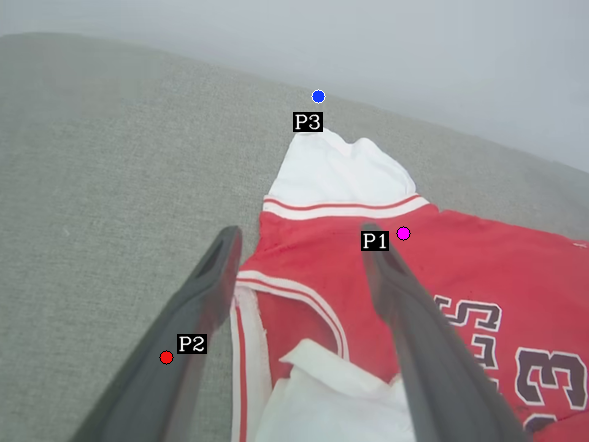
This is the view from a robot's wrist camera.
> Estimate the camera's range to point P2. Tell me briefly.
Roughly 6.3 centimetres.
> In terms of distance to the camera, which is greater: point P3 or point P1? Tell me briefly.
It's point P3.
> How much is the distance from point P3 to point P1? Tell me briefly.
Just about 22.0 centimetres.
